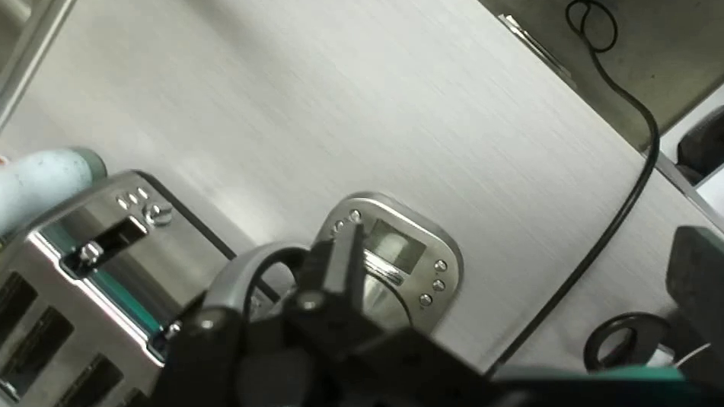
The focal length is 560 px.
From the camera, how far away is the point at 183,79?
703 millimetres

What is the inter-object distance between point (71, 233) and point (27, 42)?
1.043 feet

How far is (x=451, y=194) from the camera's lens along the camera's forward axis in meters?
0.626

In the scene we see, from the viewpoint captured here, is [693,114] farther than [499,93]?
Yes

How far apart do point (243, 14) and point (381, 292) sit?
360mm

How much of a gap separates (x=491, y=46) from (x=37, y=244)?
0.508 metres

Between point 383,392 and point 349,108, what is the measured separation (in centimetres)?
56.7

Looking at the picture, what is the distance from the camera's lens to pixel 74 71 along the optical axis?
0.760 metres

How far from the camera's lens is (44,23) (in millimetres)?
758

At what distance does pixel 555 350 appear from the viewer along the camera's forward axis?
0.637 m

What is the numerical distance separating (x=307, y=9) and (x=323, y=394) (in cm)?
56.8

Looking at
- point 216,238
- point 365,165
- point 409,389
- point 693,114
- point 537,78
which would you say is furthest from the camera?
point 693,114

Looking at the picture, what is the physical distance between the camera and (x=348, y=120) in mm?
644

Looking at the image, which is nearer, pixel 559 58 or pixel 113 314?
pixel 113 314

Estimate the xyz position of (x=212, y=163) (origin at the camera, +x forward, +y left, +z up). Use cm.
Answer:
(72.2, 18.6, 5.1)

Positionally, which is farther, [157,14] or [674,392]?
[157,14]

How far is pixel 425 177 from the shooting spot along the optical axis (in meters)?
0.631

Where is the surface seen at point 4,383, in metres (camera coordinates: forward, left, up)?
(0.693, 0.409, -0.206)

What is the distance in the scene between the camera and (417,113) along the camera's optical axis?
61.3 centimetres

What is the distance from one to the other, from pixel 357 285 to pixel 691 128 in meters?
1.335

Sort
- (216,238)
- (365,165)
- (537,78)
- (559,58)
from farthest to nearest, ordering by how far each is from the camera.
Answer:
(559,58)
(216,238)
(365,165)
(537,78)

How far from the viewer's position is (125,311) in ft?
1.970

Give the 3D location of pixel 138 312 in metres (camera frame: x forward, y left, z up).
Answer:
(0.605, 0.229, -0.112)
